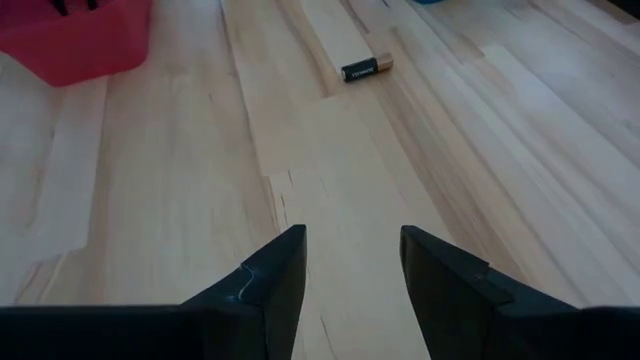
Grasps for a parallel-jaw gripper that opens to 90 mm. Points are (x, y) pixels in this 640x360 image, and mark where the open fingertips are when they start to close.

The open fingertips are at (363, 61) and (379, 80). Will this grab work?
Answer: Yes

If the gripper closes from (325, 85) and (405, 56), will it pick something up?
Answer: Yes

